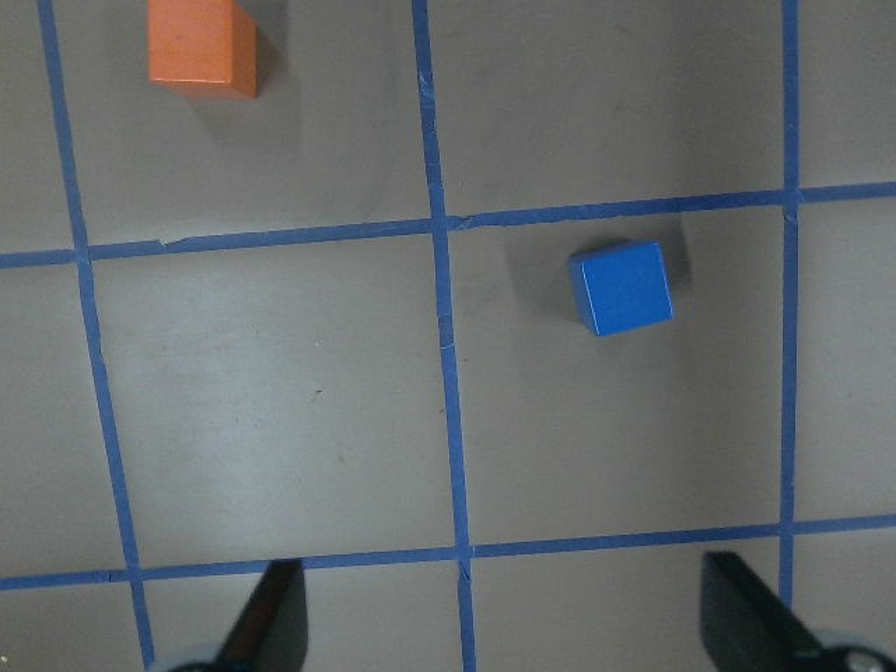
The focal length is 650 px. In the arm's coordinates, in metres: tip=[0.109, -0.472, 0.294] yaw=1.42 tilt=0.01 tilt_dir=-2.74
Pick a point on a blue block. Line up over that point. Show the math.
Blue block: at (620, 286)
Where the gripper would land: (472, 376)
Gap right in the picture ≈ 0.091 m
Gap up in the picture ≈ 0.062 m
Picture right, in the arm's axes = (cos(yaw), sin(yaw)) = (cos(1.42), sin(1.42)) = (0.150, 0.989)
Picture up, in the arm's axes = (-sin(yaw), cos(yaw)) = (-0.989, 0.150)
Move = gap right × picture right + gap up × picture up = 0.091 × (0.150, 0.989) + 0.062 × (-0.989, 0.150) = (-0.048, 0.099) m
Goal = tip + move = (0.109, -0.472) + (-0.048, 0.099) = (0.061, -0.373) m
Length of the move = √((-0.048)² + 0.099²) = 0.110 m
Lined up to begin with (within 0.02 m)? 0.110 ≥ 0.02, so no
